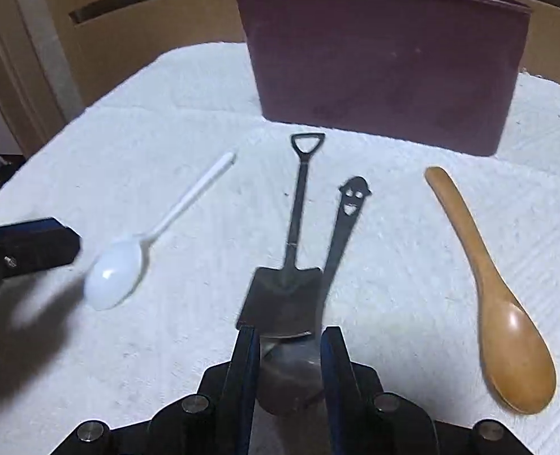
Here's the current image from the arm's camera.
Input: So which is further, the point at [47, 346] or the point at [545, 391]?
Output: the point at [47, 346]
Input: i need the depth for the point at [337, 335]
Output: 109 mm
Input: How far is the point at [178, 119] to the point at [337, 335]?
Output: 247 mm
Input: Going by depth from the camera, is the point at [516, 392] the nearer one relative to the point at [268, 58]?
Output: yes
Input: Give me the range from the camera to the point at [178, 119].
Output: 288 mm
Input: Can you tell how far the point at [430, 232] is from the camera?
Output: 164 mm
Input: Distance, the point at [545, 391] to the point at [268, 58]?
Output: 243 mm
